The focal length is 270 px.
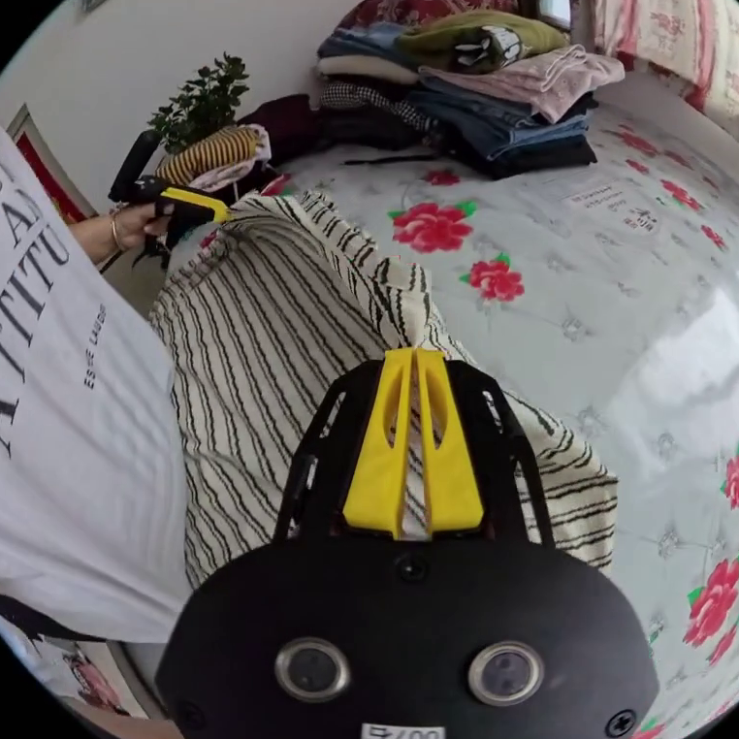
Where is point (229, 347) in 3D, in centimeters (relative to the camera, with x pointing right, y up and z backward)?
(-26.1, 3.8, -47.5)

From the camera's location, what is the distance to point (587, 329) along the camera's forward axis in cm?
34.1

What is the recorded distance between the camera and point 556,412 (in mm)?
307

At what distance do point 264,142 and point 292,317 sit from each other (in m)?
0.76

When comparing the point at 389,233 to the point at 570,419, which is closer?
the point at 570,419

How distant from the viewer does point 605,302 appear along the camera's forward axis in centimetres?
34.8

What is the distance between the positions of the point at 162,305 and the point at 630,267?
113.1cm

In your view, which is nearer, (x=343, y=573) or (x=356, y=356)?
(x=343, y=573)

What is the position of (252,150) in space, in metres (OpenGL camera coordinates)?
(-0.396, 0.682, -0.665)

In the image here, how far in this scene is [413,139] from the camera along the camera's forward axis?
70.4 cm

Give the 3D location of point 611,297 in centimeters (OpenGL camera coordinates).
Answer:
(42.2, 12.5, -34.9)

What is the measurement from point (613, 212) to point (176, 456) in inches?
42.40

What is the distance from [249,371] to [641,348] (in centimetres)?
65.1

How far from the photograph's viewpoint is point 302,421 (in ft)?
1.23

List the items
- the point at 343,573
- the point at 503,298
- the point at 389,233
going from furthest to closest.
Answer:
the point at 389,233 → the point at 503,298 → the point at 343,573

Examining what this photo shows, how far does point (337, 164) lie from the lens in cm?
76.8

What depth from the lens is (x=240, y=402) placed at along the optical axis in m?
0.41

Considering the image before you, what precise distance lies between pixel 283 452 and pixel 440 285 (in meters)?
0.36

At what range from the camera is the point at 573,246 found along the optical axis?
1.355 ft

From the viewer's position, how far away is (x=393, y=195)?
0.60 meters

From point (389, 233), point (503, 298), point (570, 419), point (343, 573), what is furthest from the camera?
point (389, 233)

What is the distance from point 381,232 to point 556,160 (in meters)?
0.57
